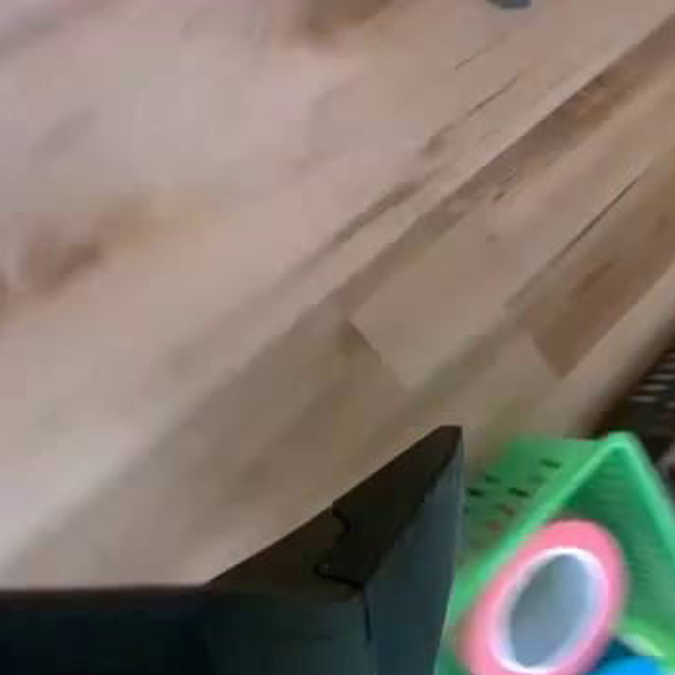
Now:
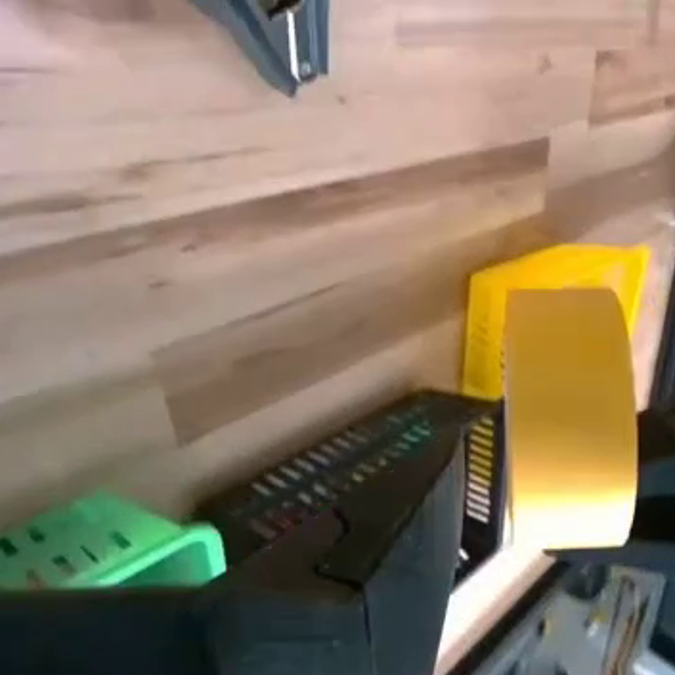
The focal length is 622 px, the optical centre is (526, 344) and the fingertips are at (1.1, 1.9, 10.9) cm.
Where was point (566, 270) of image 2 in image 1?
out of view
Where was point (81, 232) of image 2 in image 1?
[418, 215]
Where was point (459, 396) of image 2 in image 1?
out of view
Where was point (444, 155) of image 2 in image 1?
out of view
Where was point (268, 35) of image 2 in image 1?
out of view
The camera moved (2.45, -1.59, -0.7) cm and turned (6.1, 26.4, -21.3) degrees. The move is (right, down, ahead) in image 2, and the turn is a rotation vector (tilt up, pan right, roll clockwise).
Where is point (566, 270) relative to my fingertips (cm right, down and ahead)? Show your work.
In image 1: out of view, so can't triangulate
Estimated depth ≈ 33.7 cm
Right of the camera = (x - centre x) × depth / focal length = (566 - 526) × 33.7 / 622 = 2.2 cm
Down from the camera = (y - centre y) × depth / focal length = (270 - 344) × 33.7 / 622 = -4.0 cm
Offset = (right, down, depth) - fingertips = (2.2, -4.0, 33.7) - (1.1, 1.9, 10.9) = (1.1, -5.9, 22.8) cm
Between the fingers? no
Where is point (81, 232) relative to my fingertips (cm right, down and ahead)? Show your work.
In image 1: (418, 215)
Lens distortion: too large to triangulate
Estimated depth ≈ 18.1 cm
Right of the camera ≈ -13.1 cm
Down from the camera ≈ -3.3 cm
Offset = (right, down, depth) - fingertips = (-13.1, -3.3, 18.1) - (1.1, 1.9, 10.9) = (-14.2, -5.2, 7.2) cm
Between the fingers? no
